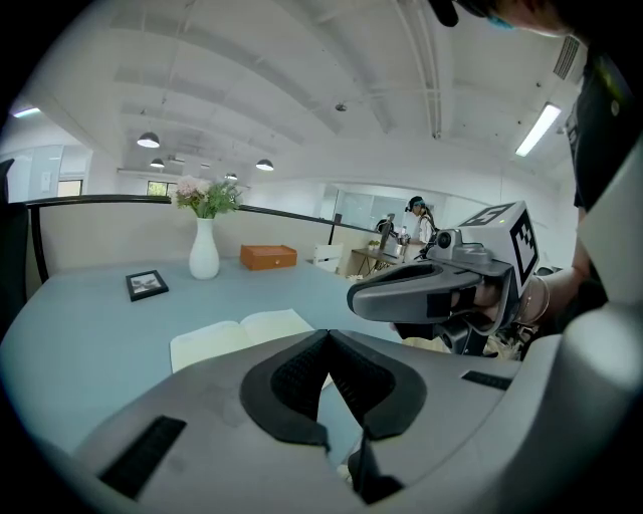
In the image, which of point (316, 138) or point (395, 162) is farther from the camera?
point (316, 138)

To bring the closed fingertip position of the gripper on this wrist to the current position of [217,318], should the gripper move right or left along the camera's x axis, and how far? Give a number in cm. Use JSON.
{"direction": "left", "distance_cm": 25.3}

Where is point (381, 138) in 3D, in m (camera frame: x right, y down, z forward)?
(1.398, -2.921, 3.019)

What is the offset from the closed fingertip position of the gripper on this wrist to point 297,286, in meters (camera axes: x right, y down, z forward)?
(-0.105, 0.056, 0.445)

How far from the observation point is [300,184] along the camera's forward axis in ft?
14.668

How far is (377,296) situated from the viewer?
0.106 m

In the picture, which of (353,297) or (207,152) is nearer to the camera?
(353,297)

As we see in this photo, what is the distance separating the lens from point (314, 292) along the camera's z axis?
1.767 ft

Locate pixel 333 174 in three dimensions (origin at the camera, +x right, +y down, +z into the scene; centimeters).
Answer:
(24.6, -225.6, 380.9)

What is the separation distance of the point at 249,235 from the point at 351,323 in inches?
26.18

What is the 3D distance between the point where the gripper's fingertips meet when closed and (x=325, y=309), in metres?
0.350

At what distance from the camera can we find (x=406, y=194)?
3889 mm

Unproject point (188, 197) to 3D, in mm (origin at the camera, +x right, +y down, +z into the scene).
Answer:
(-378, -168, 324)

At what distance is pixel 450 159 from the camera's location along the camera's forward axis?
2.282 m

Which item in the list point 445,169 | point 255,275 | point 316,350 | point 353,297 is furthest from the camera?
point 445,169

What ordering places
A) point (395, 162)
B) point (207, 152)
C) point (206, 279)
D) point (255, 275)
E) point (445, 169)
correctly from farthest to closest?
1. point (207, 152)
2. point (395, 162)
3. point (445, 169)
4. point (255, 275)
5. point (206, 279)

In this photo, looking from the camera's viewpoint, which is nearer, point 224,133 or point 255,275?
point 255,275

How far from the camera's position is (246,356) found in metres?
0.061

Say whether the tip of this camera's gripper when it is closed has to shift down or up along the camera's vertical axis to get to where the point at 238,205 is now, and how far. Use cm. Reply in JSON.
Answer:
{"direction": "up", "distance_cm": 22.9}

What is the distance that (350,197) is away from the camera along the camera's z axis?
4.853m

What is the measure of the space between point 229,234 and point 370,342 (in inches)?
30.70

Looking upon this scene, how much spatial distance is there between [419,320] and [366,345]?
0.052 metres

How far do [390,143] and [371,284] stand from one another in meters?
4.219

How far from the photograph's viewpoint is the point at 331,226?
1.358 metres

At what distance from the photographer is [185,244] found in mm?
512

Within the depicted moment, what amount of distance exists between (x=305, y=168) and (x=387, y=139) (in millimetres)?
2431

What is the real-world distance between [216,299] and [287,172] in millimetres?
5256
